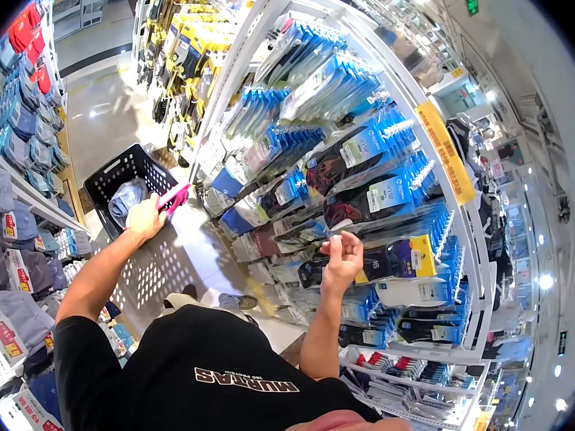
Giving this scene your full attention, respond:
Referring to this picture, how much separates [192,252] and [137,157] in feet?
2.461

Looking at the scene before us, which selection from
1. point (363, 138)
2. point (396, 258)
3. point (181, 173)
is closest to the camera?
point (363, 138)

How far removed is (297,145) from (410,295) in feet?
1.767

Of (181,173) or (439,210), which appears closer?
(439,210)

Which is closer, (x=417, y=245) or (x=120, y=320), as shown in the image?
(x=417, y=245)

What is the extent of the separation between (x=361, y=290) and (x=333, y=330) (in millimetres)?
318

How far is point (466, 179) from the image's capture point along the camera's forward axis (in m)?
0.476

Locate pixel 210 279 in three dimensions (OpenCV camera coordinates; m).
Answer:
(-0.563, 0.463, 1.491)

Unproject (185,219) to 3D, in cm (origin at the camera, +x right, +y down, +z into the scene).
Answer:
(-74.0, 2.4, 148.9)

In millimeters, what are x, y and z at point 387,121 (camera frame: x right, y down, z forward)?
(210, -202, 401)

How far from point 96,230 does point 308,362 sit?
5.456 feet

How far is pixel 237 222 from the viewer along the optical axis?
93.4 centimetres

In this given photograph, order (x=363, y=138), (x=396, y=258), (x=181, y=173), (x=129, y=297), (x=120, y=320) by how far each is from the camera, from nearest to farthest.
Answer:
(x=363, y=138), (x=396, y=258), (x=120, y=320), (x=129, y=297), (x=181, y=173)

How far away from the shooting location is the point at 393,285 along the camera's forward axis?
0.530 m

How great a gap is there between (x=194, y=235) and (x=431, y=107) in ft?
5.065

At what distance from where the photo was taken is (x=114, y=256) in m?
0.308

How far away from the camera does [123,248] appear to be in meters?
0.337

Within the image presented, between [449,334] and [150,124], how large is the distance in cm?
233.4

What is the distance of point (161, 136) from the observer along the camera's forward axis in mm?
1492

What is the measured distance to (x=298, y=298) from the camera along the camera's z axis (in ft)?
3.289

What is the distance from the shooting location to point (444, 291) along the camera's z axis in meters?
0.405

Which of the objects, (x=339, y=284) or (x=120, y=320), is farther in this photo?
(x=120, y=320)

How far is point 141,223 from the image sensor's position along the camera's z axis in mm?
415
